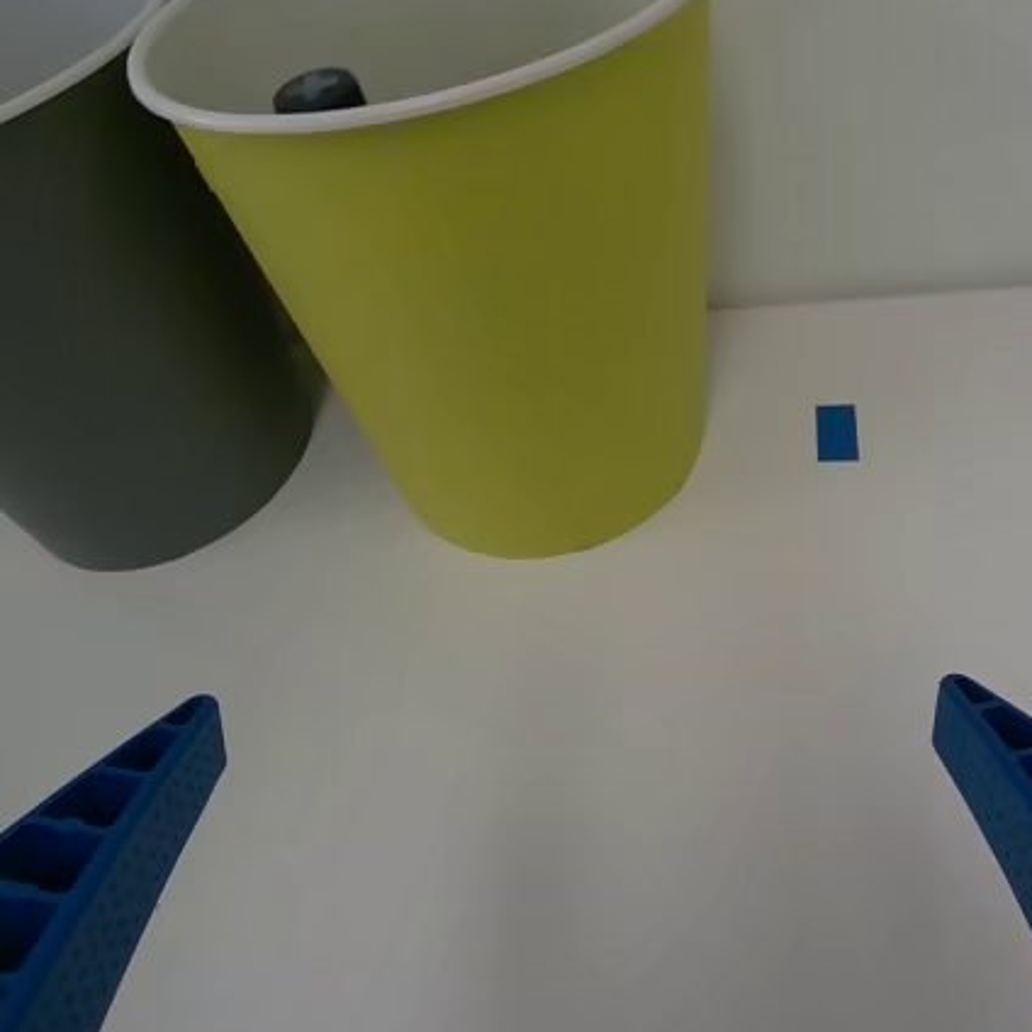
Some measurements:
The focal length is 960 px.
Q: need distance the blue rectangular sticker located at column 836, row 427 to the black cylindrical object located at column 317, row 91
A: 27.6 centimeters
